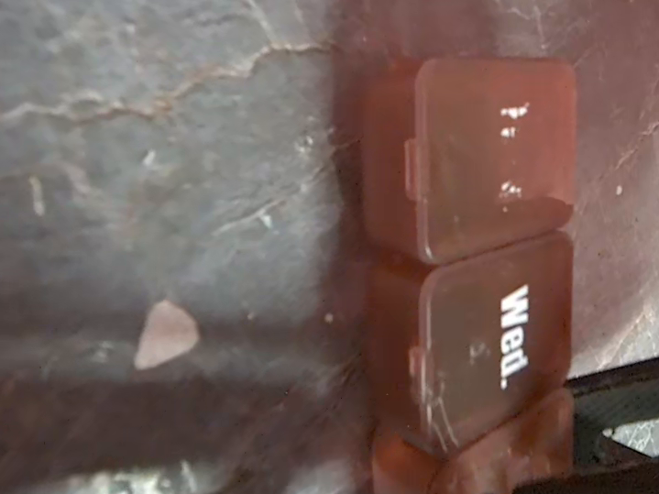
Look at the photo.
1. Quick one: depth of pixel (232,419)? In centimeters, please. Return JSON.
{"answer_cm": 10.2}
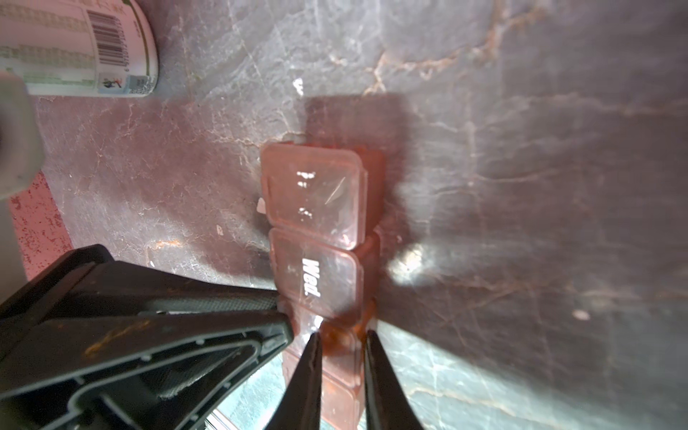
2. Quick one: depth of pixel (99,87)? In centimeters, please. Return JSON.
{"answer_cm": 12.3}
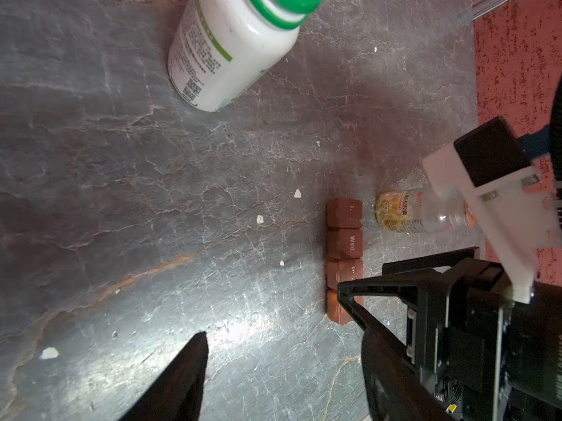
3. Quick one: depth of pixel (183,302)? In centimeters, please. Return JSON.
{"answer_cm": 16.6}
